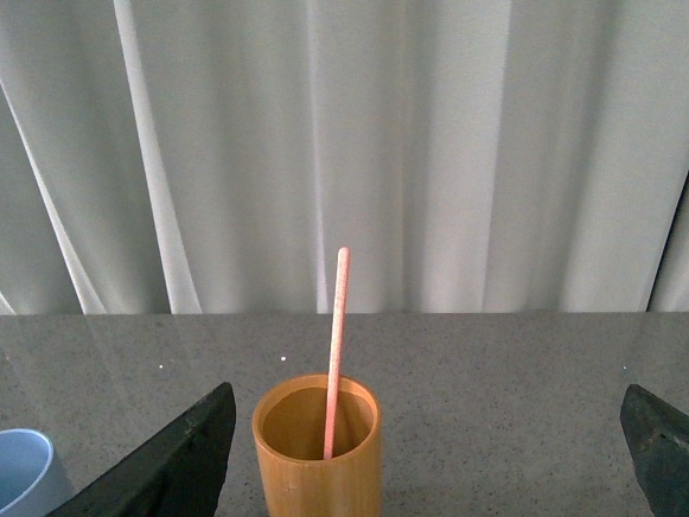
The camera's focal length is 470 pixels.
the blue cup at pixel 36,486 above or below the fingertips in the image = below
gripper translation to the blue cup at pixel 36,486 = left: 21.8 cm, down: 17.7 cm and forward: 11.0 cm
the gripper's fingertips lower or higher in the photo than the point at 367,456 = higher
